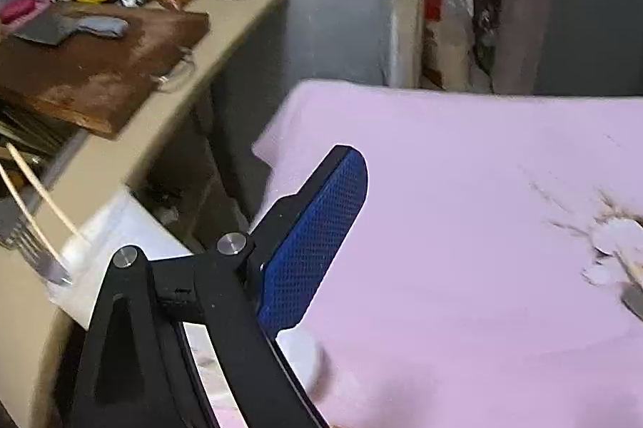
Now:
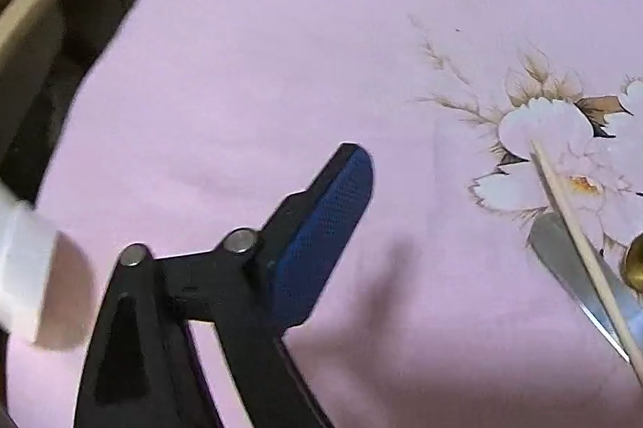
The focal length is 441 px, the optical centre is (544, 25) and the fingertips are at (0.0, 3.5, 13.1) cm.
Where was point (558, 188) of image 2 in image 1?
[633, 270]
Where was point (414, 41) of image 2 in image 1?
[525, 182]
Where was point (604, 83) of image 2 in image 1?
out of view
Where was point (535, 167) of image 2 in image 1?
[617, 259]
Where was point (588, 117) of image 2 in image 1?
out of view
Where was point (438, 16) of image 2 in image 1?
[535, 163]
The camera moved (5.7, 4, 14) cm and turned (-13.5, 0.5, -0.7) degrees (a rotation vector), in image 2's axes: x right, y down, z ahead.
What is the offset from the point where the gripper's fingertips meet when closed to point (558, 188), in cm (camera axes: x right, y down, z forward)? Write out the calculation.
Same point in image 1: (633, 270)
Lens distortion: too large to triangulate
Depth by eye: about 19.5 cm
Right of the camera: about 0.7 cm
Down from the camera: about 7.6 cm
Offset = (right, down, depth) - fingertips = (0.7, 7.6, 19.5) - (0.0, 3.5, 13.1) = (0.7, 4.1, 6.4) cm
Would closing now pinch that exact spot? no
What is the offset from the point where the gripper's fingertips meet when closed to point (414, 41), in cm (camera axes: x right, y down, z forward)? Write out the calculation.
Same point in image 1: (525, 182)
Lens distortion: small
With the camera's turn undone = (525, 182) rotated by (13.5, -0.5, 0.7) degrees = (521, 72)
Parallax in x = 521 - 414 = 107 px
Pixels from centre = 521 - 544 = -23 px
Depth = (focal length * move right - pixels from centre * move ahead) / parallax = (441 * 5.7 - (-23) * 14) / 107 = (2513.7 - (-322)) / 107 = 2835.7 / 107 = 26.5 cm
Right of the camera: about -8.0 cm
Down from the camera: about 1.0 cm
Offset = (right, down, depth) - fingertips = (-8.0, 1.0, 26.5) - (0.0, 3.5, 13.1) = (-8.0, -2.5, 13.4) cm
Would closing now pinch that exact spot? no
